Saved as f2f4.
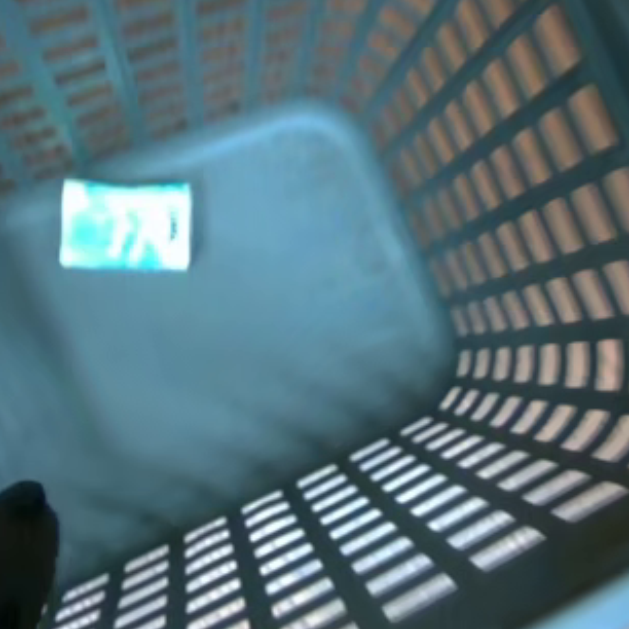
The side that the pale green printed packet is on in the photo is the left.
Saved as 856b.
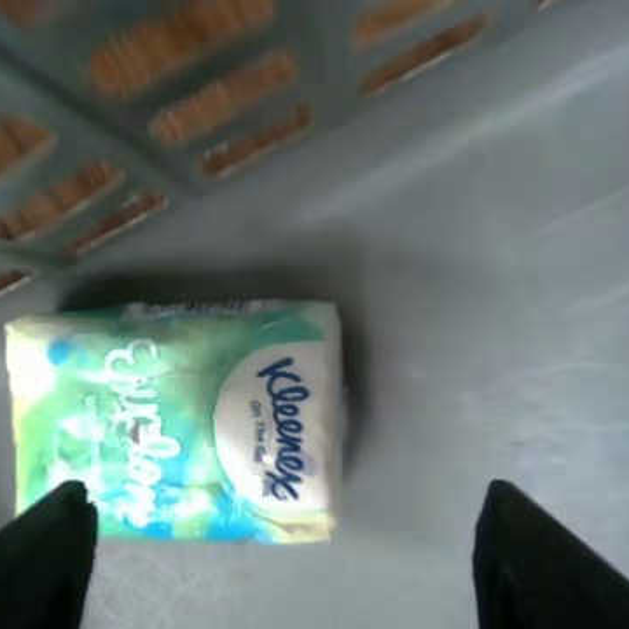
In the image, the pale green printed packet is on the left.
